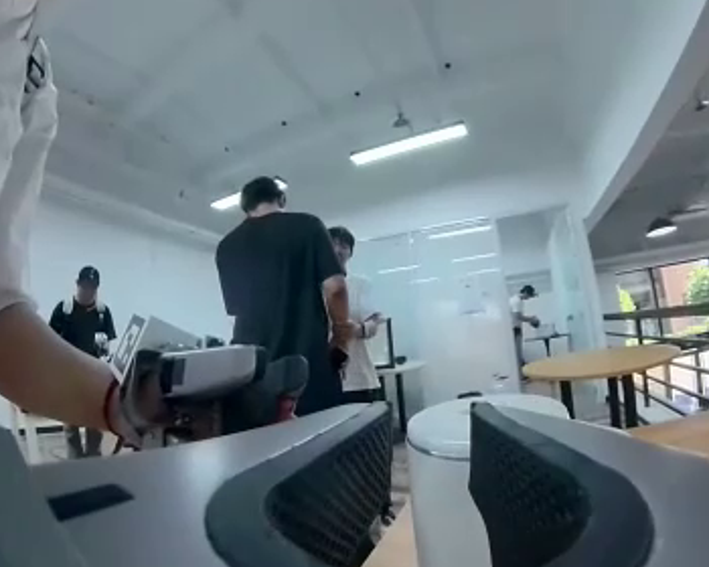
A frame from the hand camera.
* **the surface at 511,27 camera range:** 2.10 meters
* **the surface at 430,306 camera range:** 3.74 meters
* **the surface at 416,195 camera range:** 4.02 meters
* **the surface at 355,108 camera range:** 3.37 meters
* **the surface at 580,59 camera range:** 1.85 meters
* **the surface at 329,209 camera range:** 4.68 meters
* **the surface at 329,116 range from camera:** 3.55 meters
